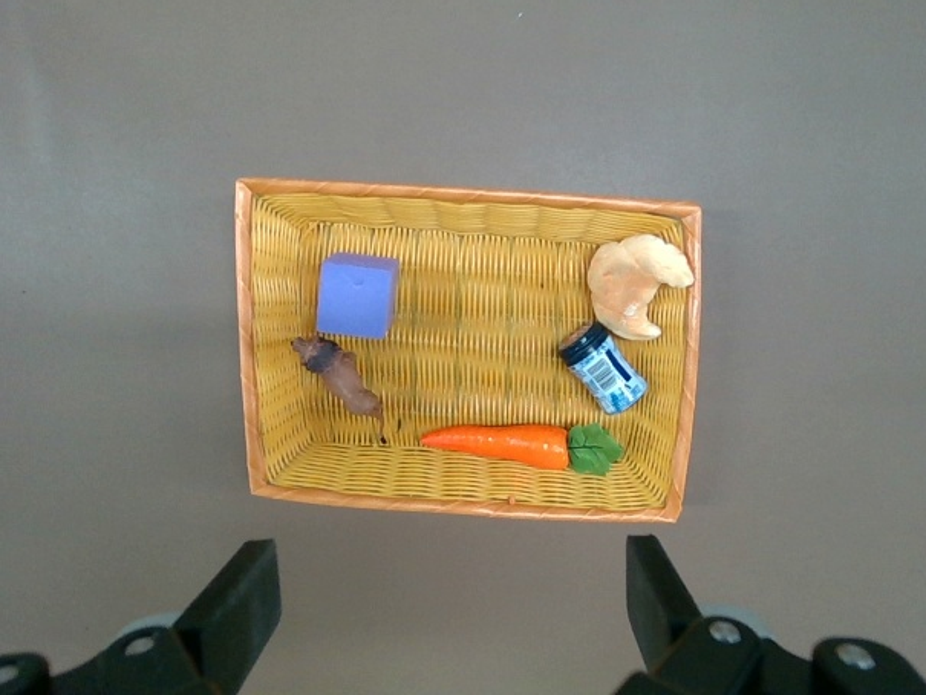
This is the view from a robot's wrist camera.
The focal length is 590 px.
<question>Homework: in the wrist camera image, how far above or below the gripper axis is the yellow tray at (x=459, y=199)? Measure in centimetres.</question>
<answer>up by 12.9 centimetres</answer>
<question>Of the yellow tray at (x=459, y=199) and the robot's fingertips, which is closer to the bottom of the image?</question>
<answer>the robot's fingertips</answer>
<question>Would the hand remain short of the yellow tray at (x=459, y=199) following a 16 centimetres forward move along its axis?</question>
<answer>yes</answer>
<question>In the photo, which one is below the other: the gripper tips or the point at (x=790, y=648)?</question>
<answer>the point at (x=790, y=648)</answer>
